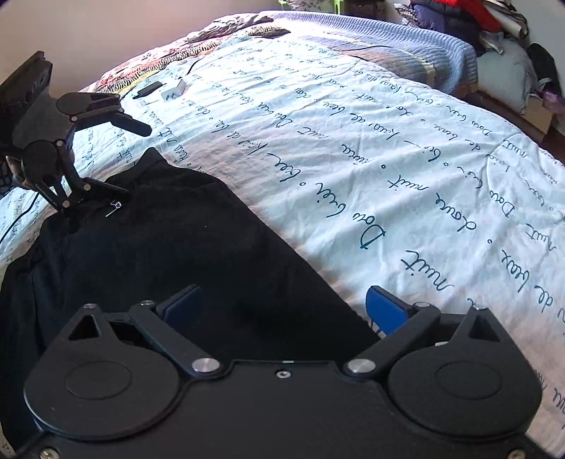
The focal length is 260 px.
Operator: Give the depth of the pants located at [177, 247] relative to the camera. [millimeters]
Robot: Around 184 millimeters.
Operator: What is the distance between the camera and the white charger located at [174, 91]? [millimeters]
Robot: Approximately 427 millimeters.
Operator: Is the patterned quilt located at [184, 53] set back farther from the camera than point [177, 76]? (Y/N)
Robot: Y
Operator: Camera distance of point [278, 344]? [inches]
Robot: The camera is 5.4 inches from point [278, 344].
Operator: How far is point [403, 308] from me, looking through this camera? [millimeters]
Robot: 93 millimeters or so.
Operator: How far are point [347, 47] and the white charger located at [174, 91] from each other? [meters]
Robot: Close to 0.546 meters.
